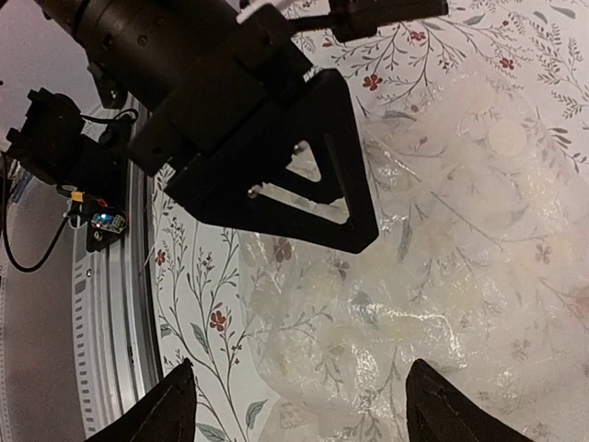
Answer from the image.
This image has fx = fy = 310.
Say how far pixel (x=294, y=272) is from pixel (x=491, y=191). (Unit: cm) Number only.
15.0
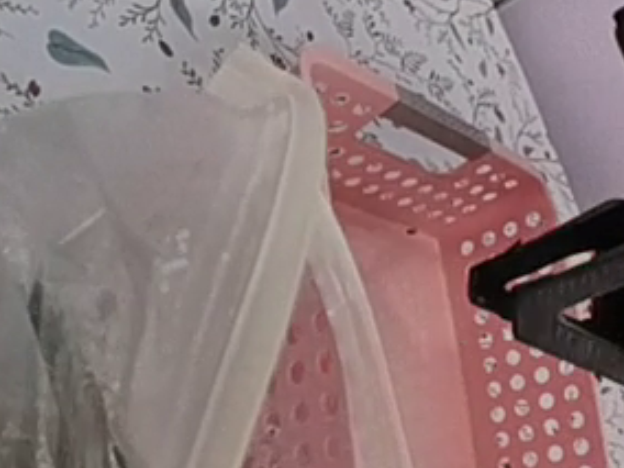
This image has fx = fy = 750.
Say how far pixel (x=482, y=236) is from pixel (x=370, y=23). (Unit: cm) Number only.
19.0
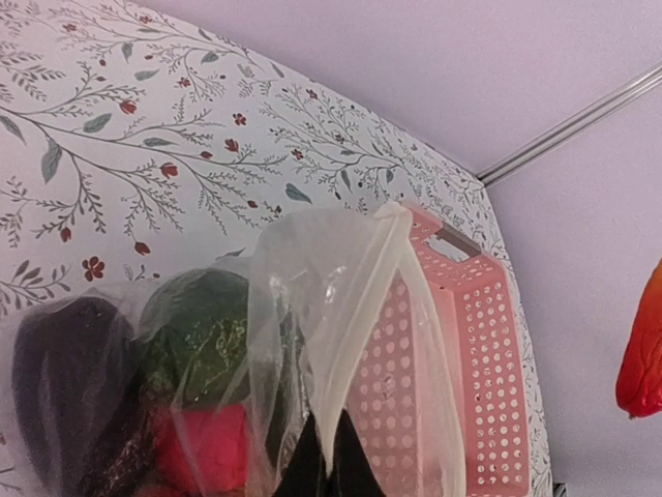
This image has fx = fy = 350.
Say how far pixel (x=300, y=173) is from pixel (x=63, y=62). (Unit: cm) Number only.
26.7
